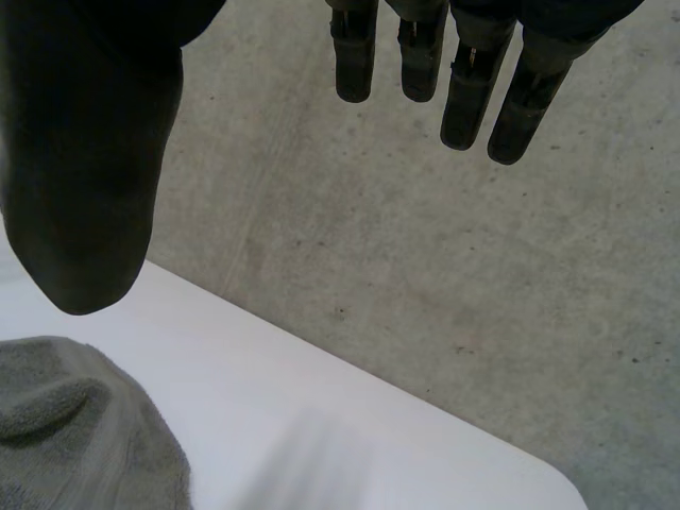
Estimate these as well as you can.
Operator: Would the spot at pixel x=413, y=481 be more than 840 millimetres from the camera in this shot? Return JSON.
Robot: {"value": false}
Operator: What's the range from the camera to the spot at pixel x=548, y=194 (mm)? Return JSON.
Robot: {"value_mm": 611}
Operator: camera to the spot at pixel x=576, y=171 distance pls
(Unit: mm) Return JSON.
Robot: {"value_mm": 598}
